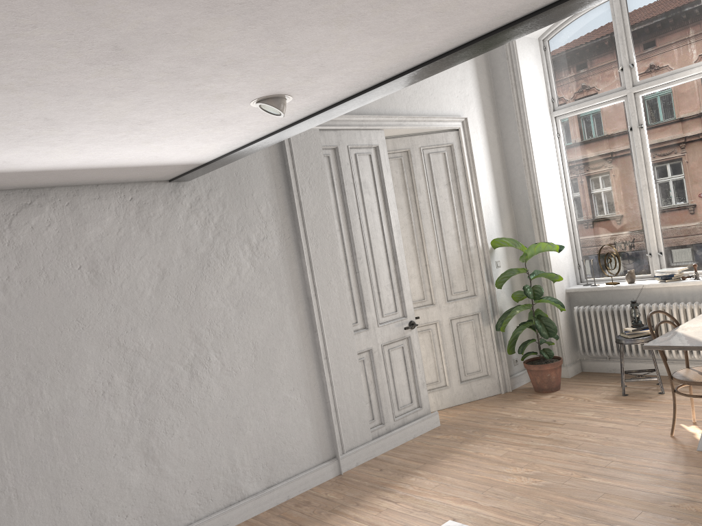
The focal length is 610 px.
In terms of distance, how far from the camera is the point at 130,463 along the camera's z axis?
3874 mm

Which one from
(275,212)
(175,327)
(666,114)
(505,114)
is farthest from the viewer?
(505,114)

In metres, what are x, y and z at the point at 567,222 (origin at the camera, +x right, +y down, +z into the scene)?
(2.44, -0.52, 6.83)

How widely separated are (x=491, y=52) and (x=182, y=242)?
169 inches

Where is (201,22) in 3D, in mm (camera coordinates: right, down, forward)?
(-401, -660, 1634)

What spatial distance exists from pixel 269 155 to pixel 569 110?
3.64m

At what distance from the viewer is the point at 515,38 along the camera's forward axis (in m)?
2.20

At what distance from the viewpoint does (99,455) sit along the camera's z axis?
376cm

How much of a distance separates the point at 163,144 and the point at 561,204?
16.4 ft

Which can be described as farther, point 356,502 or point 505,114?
point 505,114

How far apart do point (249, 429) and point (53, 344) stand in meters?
1.50

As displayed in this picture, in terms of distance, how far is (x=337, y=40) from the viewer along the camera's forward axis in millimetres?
1949

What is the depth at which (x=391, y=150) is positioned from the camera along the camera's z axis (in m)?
6.08

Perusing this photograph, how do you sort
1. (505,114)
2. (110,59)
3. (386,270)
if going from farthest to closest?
1. (505,114)
2. (386,270)
3. (110,59)

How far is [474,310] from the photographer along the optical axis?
6.34 m

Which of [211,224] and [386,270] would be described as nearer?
[211,224]

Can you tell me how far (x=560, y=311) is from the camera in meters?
6.59

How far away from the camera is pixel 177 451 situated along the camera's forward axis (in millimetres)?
4080

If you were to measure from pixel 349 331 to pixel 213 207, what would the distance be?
5.14ft

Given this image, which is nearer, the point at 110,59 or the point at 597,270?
the point at 110,59

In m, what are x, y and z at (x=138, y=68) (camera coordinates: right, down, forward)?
(-0.67, -0.62, 1.90)

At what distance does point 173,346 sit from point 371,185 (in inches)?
91.9

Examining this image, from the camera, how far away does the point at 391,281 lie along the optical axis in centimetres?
555
